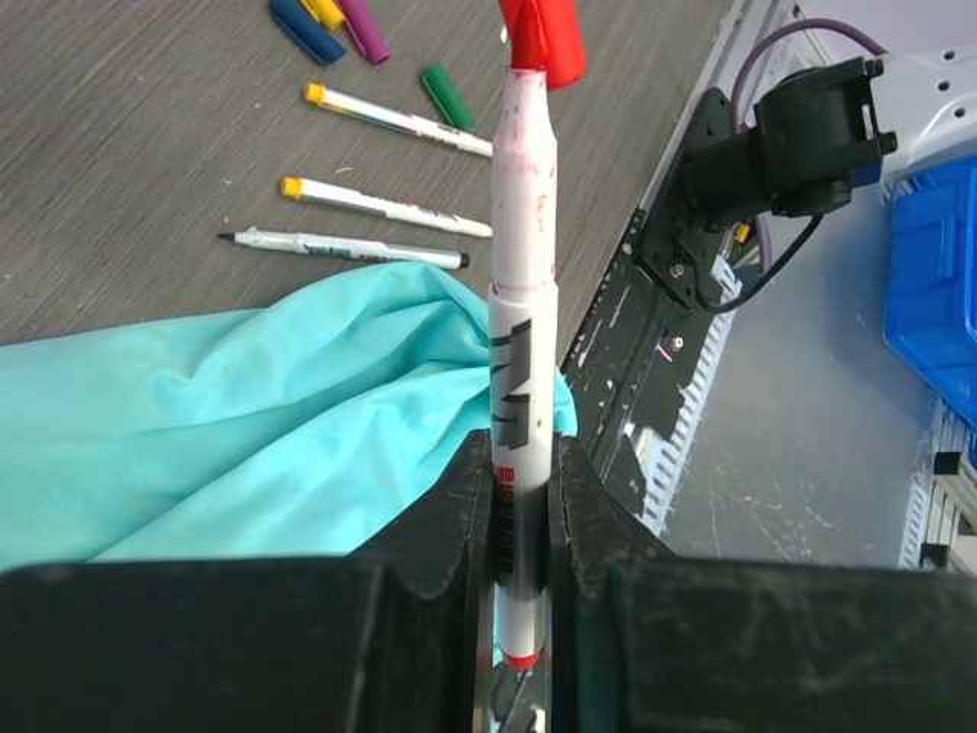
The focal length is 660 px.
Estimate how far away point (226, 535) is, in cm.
26.6
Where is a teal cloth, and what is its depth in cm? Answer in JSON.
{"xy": [231, 434], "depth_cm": 29.0}
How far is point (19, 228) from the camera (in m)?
0.261
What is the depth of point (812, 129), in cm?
41.1
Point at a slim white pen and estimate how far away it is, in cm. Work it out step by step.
Location: (365, 251)
Endpoints: (218, 235), (468, 261)
Apparent span = √((468 - 218)² + (261 - 235)²) = 251 px
True span ≈ 13.1 cm
Distance = focal length × true span / apparent span = 660 × 13.1 / 251 = 34.4 cm
